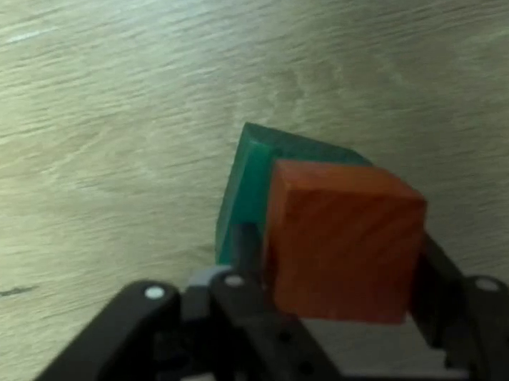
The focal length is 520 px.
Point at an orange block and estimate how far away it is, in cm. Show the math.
Position in the image: (346, 212)
Edges: (337, 319), (350, 166)
Size in the image = sqrt((350 - 337)^2 + (319 - 166)^2) = 154 px
True size: about 4.5 cm
Depth = focal length * true size / size in the image = 520 * 4.5 / 154 = 15.2 cm
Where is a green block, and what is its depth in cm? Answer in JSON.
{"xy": [266, 145], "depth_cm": 17.5}
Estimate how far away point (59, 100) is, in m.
0.22
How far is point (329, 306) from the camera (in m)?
0.14
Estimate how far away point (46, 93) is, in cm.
21.7
